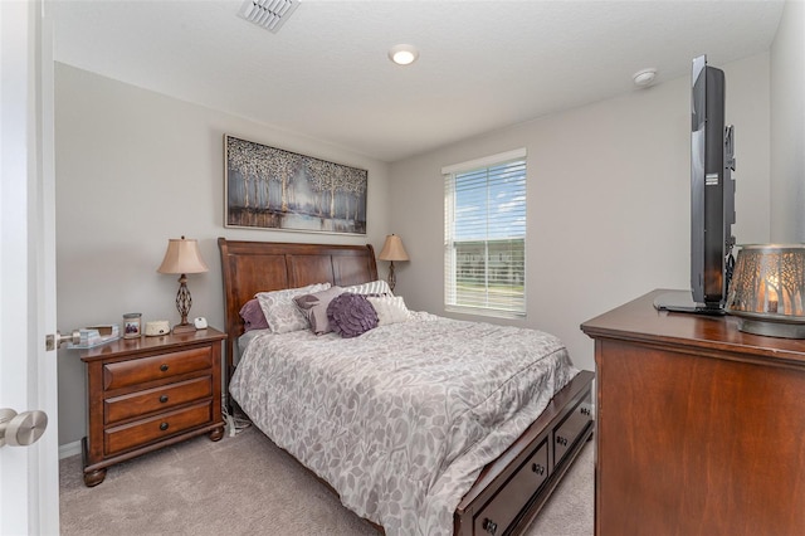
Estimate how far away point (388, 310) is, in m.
2.92
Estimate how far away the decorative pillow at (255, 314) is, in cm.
280.2
